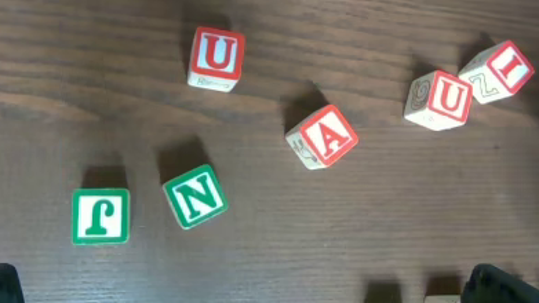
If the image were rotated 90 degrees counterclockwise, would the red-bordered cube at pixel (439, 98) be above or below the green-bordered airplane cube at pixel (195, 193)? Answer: above
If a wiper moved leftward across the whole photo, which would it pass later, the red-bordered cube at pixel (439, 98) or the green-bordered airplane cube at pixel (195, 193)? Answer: the green-bordered airplane cube
